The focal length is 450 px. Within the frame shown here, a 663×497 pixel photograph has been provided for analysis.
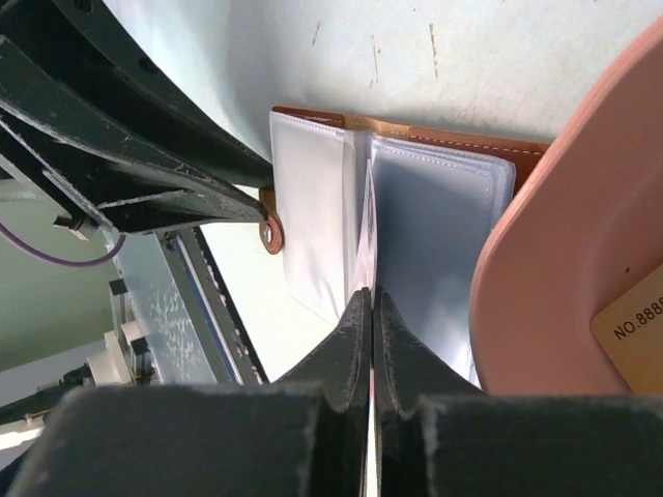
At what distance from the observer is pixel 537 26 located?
10.6cm

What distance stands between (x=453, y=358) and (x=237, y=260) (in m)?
0.218

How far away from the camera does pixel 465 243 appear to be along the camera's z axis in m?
0.129

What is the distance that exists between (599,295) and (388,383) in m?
0.062

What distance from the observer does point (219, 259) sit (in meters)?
0.371

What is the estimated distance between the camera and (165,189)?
22.2 cm

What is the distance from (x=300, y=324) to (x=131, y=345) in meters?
0.655

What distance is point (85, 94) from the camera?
21.8 centimetres

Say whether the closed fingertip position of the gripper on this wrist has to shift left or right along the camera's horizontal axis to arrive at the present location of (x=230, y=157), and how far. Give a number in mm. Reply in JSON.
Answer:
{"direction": "left", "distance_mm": 64}

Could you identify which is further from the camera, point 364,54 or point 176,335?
point 176,335

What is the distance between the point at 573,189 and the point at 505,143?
0.045 metres

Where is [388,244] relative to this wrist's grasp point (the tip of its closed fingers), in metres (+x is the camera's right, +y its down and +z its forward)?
(0.007, -0.018, 0.010)

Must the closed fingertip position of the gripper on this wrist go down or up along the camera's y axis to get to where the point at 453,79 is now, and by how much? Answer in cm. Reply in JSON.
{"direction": "up", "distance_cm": 6.8}

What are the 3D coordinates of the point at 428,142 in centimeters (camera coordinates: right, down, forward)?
(3.1, -3.3, 13.9)

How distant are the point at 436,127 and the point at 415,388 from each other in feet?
0.315

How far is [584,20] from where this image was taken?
0.316 feet

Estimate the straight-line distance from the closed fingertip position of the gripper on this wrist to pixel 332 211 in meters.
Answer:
0.049

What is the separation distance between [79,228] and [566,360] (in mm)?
229

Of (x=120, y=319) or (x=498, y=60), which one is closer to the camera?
(x=498, y=60)

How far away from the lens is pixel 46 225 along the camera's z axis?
56.50 inches

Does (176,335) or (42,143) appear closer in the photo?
(42,143)

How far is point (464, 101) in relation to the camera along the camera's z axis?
13.0 centimetres

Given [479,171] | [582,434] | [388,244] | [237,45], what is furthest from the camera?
[237,45]

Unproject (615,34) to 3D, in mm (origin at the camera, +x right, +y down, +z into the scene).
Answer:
(63, -47, 92)

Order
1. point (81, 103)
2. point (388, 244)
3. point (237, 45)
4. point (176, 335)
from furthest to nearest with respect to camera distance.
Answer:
point (176, 335)
point (237, 45)
point (81, 103)
point (388, 244)

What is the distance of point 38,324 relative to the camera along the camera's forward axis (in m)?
1.780

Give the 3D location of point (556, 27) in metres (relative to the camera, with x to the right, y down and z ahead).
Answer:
(0.054, -0.054, 0.102)
